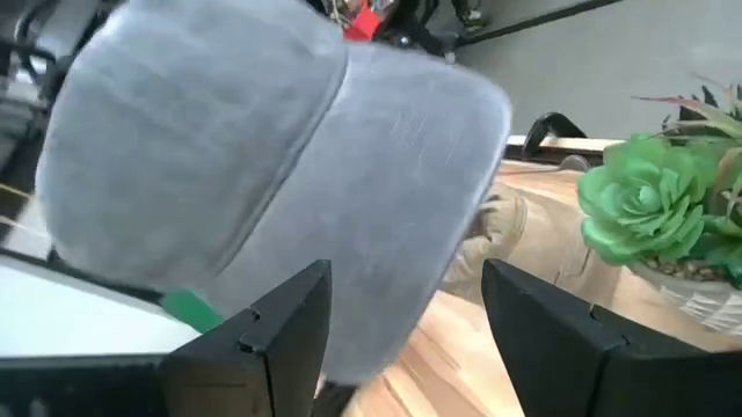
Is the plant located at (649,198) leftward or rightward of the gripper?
right
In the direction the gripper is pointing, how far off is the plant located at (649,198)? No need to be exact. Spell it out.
one hundred thirty-five millimetres
